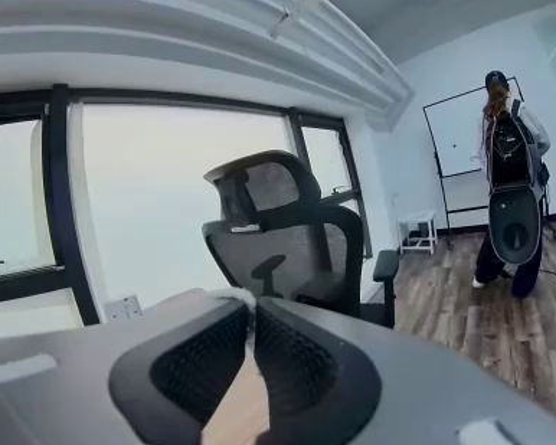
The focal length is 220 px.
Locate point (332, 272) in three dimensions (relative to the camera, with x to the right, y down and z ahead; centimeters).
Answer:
(13.4, 12.6, 53.9)

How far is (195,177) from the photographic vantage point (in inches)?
46.26

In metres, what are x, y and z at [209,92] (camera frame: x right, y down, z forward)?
(-0.413, -0.797, 1.146)

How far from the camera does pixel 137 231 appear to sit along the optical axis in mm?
954

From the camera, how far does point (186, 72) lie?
873mm

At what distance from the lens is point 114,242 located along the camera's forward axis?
875 millimetres

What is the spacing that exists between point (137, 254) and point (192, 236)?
0.31 m

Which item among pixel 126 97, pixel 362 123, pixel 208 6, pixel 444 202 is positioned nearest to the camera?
pixel 208 6

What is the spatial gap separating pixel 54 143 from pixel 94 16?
0.60 meters

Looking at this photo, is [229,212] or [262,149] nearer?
[229,212]

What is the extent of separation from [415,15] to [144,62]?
3240 mm

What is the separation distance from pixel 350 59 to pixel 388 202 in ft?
5.01

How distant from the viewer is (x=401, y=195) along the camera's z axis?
8.867 ft

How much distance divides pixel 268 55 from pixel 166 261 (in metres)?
1.43

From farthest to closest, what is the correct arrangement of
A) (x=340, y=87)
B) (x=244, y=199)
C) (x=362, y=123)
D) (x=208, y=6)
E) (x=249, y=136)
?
1. (x=362, y=123)
2. (x=340, y=87)
3. (x=249, y=136)
4. (x=208, y=6)
5. (x=244, y=199)

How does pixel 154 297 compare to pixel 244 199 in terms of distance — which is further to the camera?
pixel 154 297

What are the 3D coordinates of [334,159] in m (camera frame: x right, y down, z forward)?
(0.597, -0.642, 2.161)

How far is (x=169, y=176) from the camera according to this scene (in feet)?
3.51

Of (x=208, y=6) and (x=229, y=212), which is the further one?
(x=208, y=6)

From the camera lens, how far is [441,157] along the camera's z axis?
216.8 centimetres

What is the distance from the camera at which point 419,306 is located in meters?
1.49

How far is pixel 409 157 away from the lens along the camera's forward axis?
252.1 centimetres

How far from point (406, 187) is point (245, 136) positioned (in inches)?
89.00
